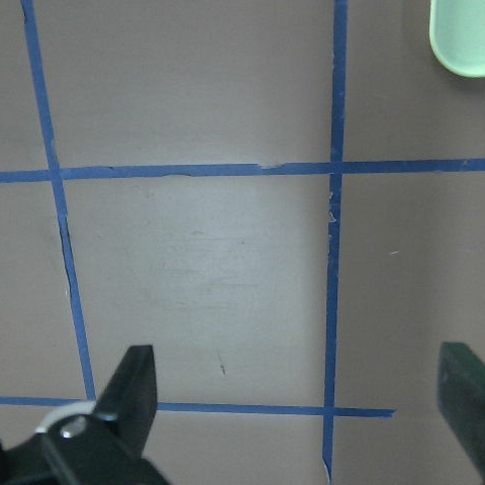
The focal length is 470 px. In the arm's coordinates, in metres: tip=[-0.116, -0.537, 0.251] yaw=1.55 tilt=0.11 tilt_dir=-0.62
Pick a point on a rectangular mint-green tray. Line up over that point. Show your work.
Rectangular mint-green tray: pixel (481, 37)
Where the gripper would land: (300, 201)
Offset right in the image: about 0.129 m
Offset up in the image: about 0.121 m
Image right, in the arm's axes = (cos(yaw), sin(yaw)) = (cos(1.55), sin(1.55)) = (0.021, 1.000)
Image up, in the arm's axes = (-sin(yaw), cos(yaw)) = (-1.000, 0.021)
Move = offset right * image right + offset up * image up = 0.129 * (0.021, 1.000) + 0.121 * (-1.000, 0.021) = (-0.118, 0.132) m
Goal = tip + move = (-0.116, -0.537) + (-0.118, 0.132) = (-0.234, -0.405) m
Length of the move = sqrt((-0.118)^2 + 0.132^2) = 0.177 m
Lined up before moving (within 0.02 m)? 0.177 >= 0.02, so no
